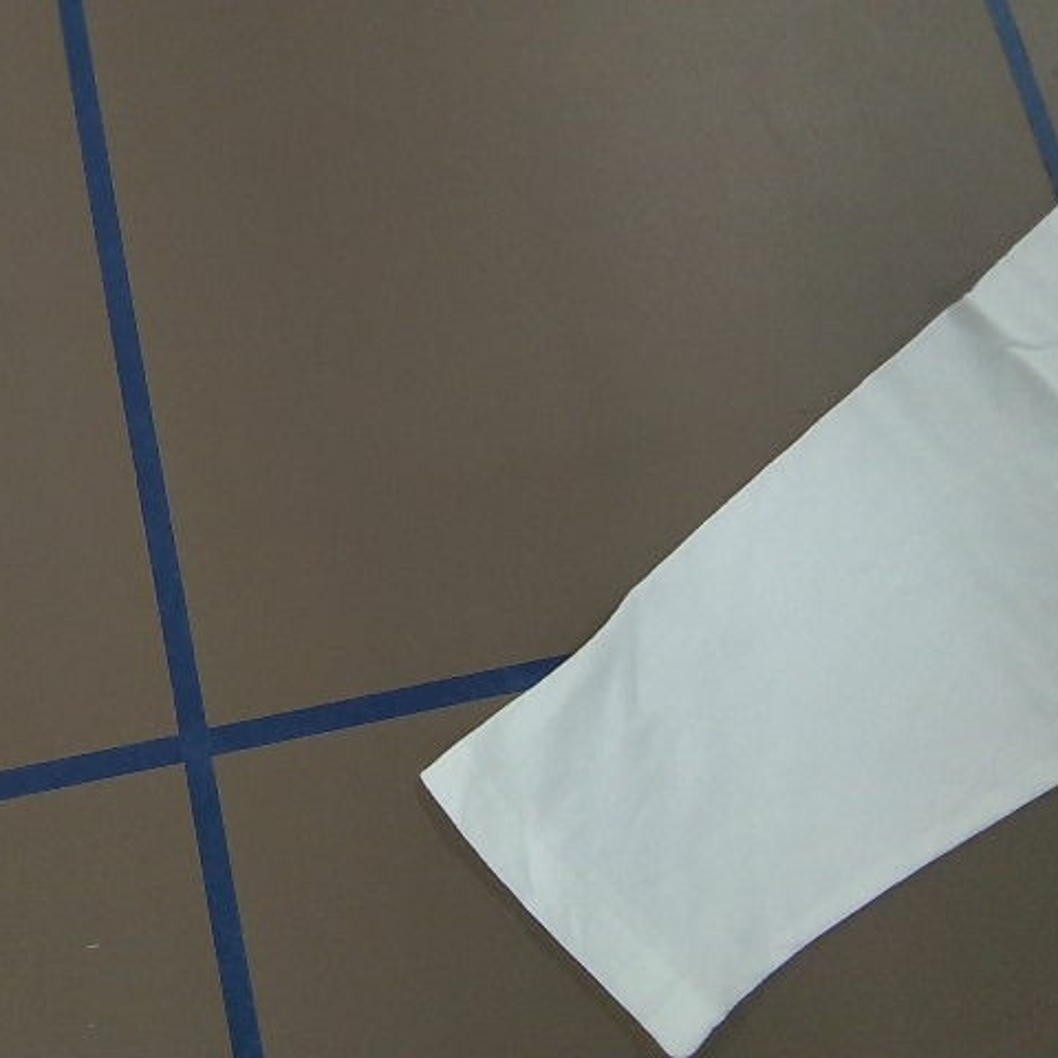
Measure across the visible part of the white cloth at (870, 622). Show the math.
Actual size ≈ 15.5 cm
Edge pixels: (748, 485), (1029, 800)
Size in the image = √((1029 - 748)² + (800 - 485)²) = 422 px
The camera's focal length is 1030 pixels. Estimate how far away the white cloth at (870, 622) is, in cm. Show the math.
Depth = focal length · actual size / size in the image = 1030 · 15.5 / 422 = 37.8 cm
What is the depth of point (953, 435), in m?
0.407
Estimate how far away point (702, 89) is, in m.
0.433
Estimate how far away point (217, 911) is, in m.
0.356
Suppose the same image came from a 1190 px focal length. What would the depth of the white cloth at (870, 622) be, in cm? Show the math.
Depth = focal length · actual size / size in the image = 1190 · 15.5 / 422 = 43.7 cm
